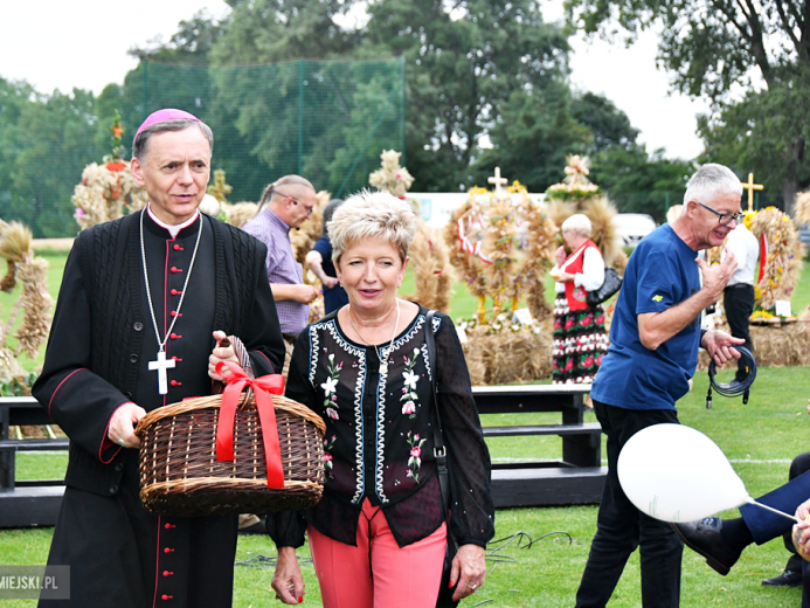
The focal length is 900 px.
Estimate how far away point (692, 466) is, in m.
2.633
